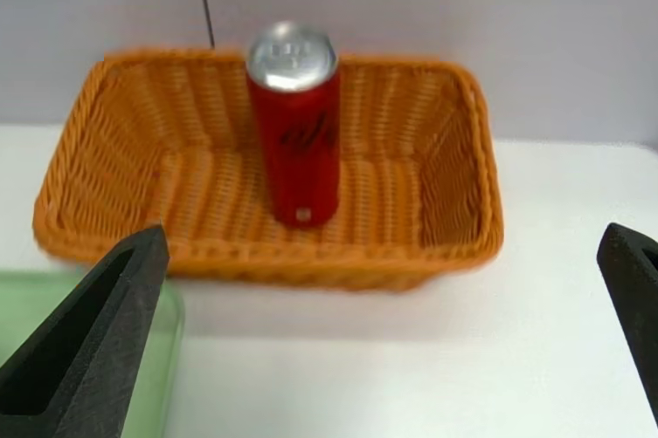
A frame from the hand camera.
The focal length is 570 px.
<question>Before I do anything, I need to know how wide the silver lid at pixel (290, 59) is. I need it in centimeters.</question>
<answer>5 centimeters</answer>
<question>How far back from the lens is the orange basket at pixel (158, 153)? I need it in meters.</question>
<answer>0.48 meters</answer>
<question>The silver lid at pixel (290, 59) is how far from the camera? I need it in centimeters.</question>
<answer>32 centimeters</answer>
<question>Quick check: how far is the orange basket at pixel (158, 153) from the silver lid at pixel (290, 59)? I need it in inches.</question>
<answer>8 inches</answer>
